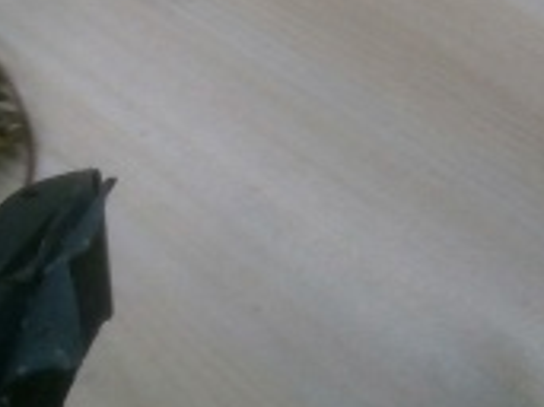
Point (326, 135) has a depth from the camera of 15.1 centimeters.
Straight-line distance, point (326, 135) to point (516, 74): 4.7 centimeters.
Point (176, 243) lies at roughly 14.3 centimeters from the camera.
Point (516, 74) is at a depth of 15.5 centimeters.
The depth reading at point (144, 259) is 14.2 centimeters.
